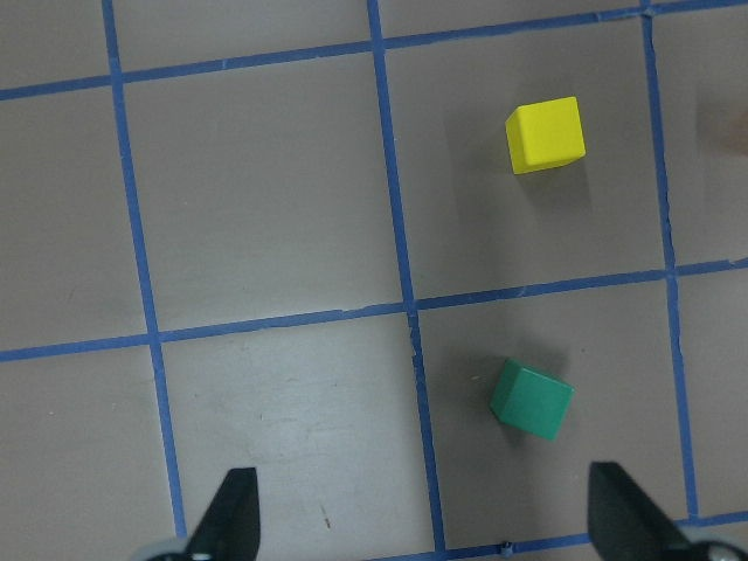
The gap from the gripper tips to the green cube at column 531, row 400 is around 0.318 m.
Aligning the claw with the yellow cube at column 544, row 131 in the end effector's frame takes 0.123 m right and 0.149 m up.
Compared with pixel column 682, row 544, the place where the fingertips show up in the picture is higher.
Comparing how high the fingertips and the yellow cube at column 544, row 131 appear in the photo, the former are lower.
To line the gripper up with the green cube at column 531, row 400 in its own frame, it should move 0.114 m right and 0.074 m down.
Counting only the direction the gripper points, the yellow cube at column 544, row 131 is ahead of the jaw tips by 0.306 m.
